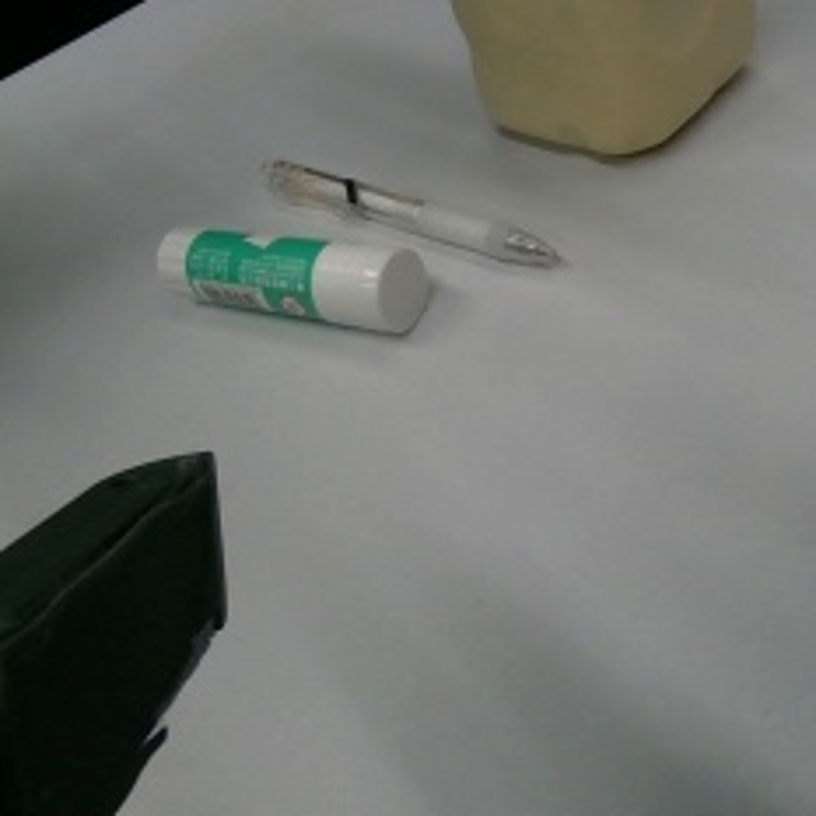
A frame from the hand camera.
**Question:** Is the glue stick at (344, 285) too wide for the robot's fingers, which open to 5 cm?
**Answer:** no

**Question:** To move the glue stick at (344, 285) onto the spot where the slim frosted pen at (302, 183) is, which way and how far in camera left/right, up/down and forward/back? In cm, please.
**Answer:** left: 3.1 cm, up: 5.1 cm, forward: 6.7 cm

